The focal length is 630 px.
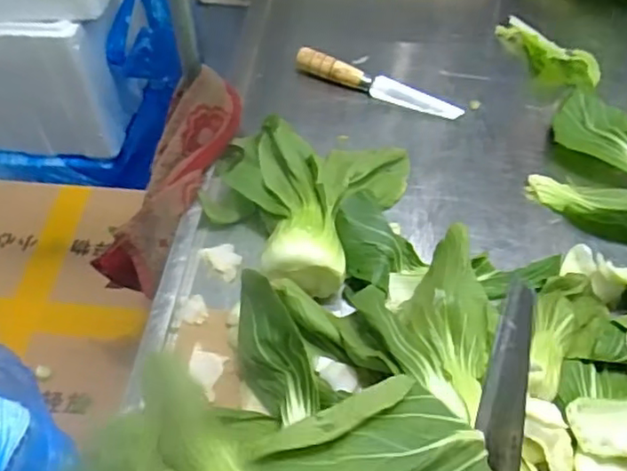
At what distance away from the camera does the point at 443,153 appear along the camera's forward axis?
69.9 cm

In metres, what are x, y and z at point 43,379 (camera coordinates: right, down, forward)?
(-0.342, 0.181, 0.800)

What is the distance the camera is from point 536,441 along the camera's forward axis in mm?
460

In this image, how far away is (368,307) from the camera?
20.28 inches

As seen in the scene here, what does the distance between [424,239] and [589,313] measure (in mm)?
160

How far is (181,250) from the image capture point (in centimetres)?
59.2

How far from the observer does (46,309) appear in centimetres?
85.8

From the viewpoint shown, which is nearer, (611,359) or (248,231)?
(611,359)

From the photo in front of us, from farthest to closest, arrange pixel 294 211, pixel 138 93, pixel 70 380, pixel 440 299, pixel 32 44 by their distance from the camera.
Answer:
1. pixel 138 93
2. pixel 32 44
3. pixel 70 380
4. pixel 294 211
5. pixel 440 299

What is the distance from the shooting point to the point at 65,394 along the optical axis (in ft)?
2.621

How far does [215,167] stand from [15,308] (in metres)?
0.391

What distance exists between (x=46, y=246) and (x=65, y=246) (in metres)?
0.026

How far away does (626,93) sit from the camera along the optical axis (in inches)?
29.65

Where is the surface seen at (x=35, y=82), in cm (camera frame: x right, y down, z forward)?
(-49.8, -27.4, 113.3)

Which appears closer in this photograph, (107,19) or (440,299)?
(440,299)

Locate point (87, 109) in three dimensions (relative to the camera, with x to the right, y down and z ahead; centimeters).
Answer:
(-42.4, -23.6, 118.8)

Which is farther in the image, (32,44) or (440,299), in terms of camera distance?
(32,44)

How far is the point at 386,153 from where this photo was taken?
666 millimetres

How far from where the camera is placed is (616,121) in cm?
68.6

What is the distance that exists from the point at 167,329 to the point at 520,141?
43.3 centimetres

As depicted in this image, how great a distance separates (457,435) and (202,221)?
1.321ft

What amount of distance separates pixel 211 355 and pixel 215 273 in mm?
92

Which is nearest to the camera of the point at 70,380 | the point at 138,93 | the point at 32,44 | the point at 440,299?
the point at 440,299
